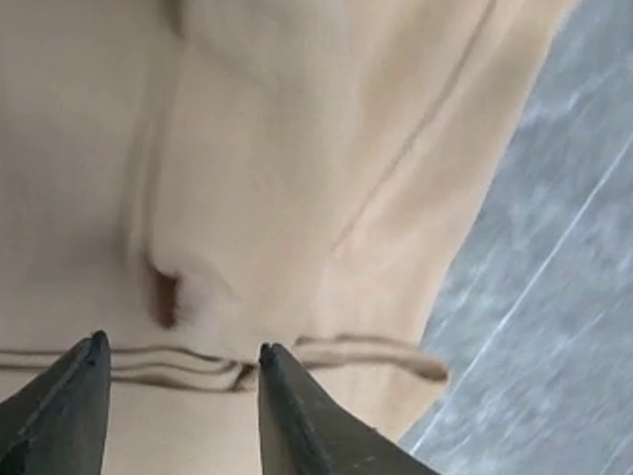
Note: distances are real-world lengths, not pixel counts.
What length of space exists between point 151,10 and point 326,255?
0.092 m

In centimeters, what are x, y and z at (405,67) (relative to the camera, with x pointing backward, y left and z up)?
(-23.2, -2.6, 5.1)

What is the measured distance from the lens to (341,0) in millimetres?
195

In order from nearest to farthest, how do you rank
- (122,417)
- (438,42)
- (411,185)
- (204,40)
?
(204,40), (122,417), (438,42), (411,185)

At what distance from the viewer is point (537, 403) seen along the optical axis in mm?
417

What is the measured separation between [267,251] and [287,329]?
0.032m

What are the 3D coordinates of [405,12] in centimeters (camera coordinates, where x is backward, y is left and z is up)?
(-22.3, -2.5, 6.5)

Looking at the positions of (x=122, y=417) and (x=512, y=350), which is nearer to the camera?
(x=122, y=417)

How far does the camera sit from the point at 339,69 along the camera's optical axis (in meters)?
0.200

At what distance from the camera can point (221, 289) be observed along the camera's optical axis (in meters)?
0.209

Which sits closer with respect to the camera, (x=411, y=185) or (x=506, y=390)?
(x=411, y=185)

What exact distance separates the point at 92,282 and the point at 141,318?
18mm

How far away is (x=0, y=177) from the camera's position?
6.86 inches

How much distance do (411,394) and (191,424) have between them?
0.102 m

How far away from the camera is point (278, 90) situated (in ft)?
0.637

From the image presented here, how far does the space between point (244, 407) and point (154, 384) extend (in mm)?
37

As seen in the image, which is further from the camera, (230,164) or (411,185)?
(411,185)

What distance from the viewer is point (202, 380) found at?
8.80 inches

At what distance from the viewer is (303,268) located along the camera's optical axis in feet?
0.740

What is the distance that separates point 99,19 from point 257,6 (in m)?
0.038

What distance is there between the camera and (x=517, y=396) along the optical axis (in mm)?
398

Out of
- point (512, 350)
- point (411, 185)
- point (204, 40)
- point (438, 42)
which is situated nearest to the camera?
point (204, 40)

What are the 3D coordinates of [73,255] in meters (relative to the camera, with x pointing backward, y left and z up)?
(-0.193, 0.065, -0.005)
